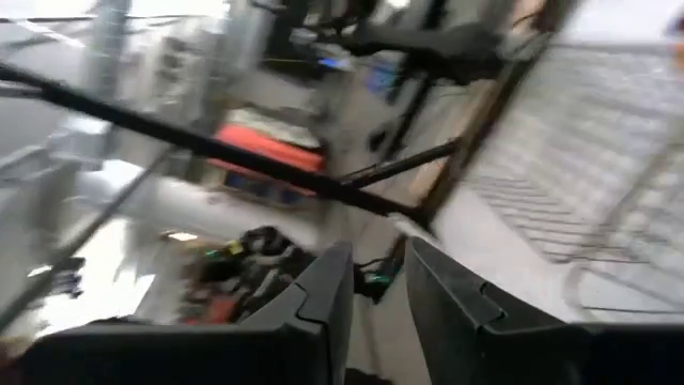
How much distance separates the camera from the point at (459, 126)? Roughly 76.6 centimetres.
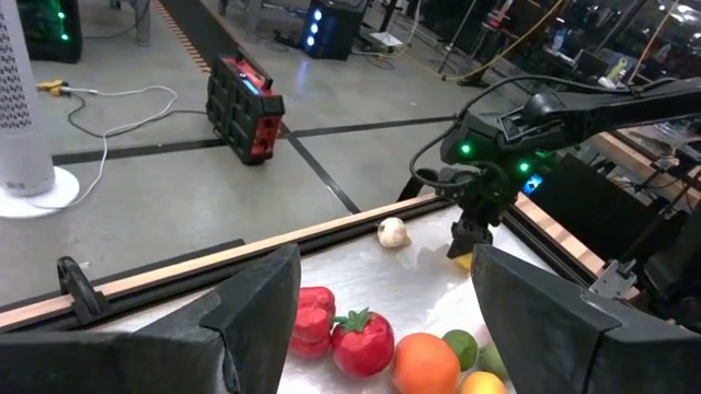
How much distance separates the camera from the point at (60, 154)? Roughly 162.6 centimetres.
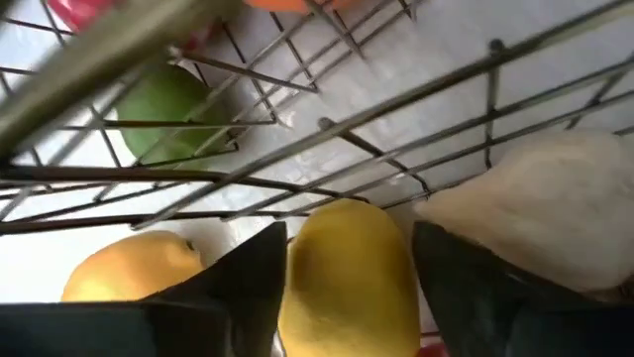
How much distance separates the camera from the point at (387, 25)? Roughly 13.6 centimetres.
